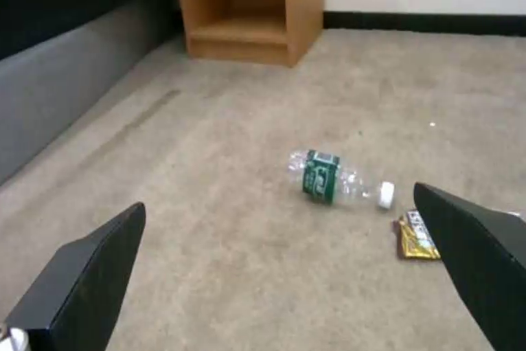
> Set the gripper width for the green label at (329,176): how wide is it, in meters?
0.055 m.
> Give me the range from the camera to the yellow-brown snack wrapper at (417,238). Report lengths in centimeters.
50.3 cm.
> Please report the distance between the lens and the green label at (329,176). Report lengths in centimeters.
56.1 cm.
